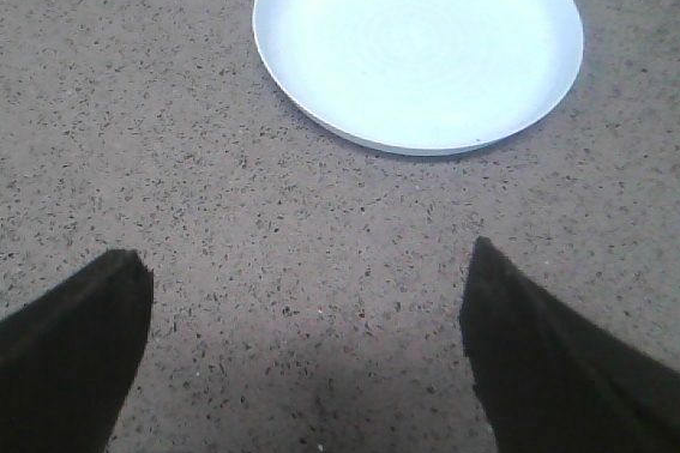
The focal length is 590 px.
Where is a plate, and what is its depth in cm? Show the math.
Pixel: (417, 31)
Endpoints: (254, 34), (582, 34)
Span in the image = 582 - 254 = 328 px
Real span ≈ 18.0 cm
Distance from the camera = focal length * real span / span in the image = 590 * 18.0 / 328 = 32.4 cm
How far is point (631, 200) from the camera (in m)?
0.289
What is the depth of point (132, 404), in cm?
23.8
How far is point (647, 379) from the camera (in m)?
0.073
